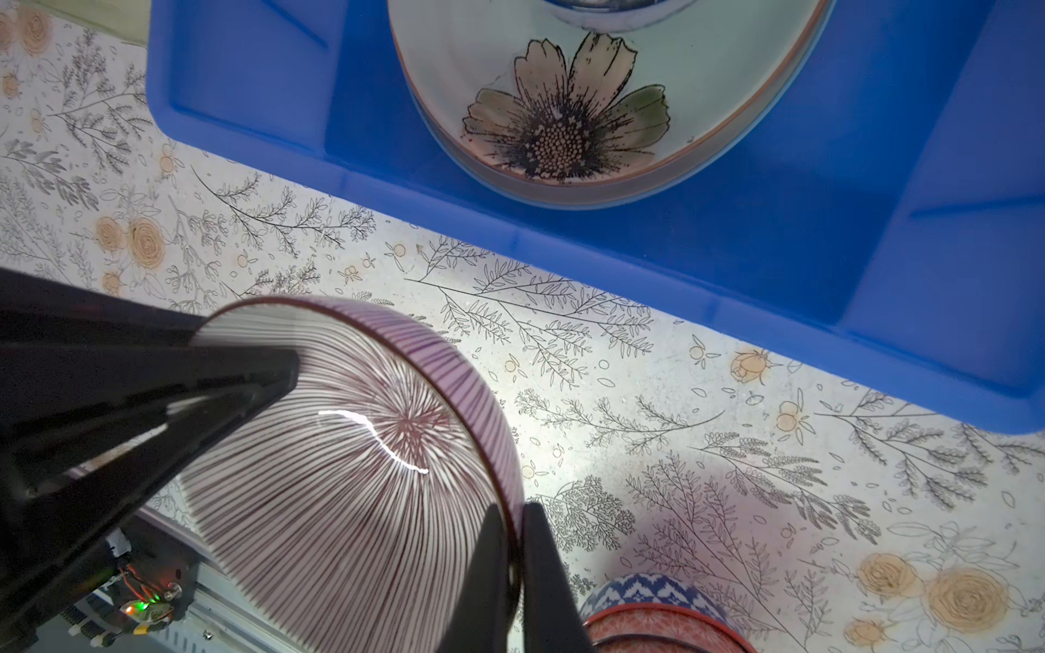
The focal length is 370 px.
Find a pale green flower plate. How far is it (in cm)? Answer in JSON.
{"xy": [578, 118], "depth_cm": 18.0}
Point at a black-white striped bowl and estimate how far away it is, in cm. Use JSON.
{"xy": [339, 499], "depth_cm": 13.8}
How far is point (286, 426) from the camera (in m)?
0.133
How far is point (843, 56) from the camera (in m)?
0.183
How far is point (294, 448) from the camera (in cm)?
13.4
